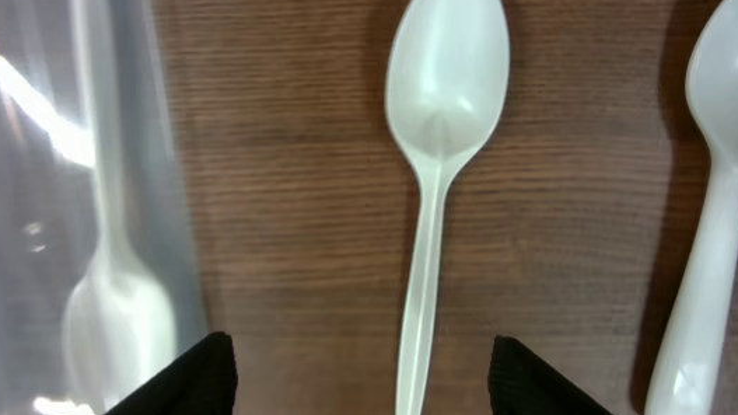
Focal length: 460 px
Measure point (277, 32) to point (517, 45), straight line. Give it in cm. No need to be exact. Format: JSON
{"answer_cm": 8}
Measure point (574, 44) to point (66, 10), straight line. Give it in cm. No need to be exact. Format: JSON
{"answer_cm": 17}
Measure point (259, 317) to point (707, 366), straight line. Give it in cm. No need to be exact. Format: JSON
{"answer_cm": 16}
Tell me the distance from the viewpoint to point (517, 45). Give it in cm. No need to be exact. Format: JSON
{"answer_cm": 15}
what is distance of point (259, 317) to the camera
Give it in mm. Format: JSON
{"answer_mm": 167}
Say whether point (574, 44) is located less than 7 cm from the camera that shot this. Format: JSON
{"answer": false}
